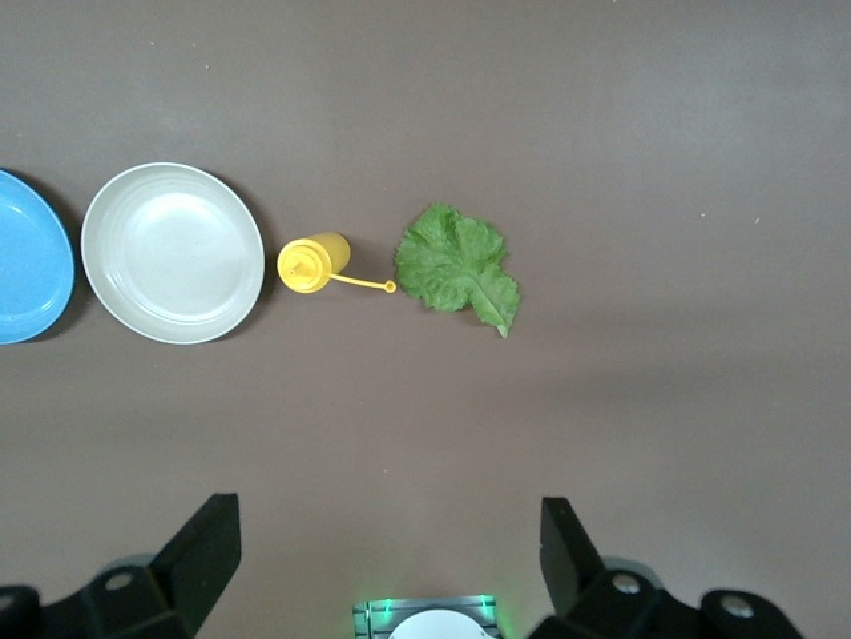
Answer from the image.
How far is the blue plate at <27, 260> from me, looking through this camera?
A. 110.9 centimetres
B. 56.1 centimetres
B
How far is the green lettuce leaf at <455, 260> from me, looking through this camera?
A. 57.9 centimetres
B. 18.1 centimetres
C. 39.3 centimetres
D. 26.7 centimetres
A
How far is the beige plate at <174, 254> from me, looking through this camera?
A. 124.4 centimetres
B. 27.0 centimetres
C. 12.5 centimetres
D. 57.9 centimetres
D
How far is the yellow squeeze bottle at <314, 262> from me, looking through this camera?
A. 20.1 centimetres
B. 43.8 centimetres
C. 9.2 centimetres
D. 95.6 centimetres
B
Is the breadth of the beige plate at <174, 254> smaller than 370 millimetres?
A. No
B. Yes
B
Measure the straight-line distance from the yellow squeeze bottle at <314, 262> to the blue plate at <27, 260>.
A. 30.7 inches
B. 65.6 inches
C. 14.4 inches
C
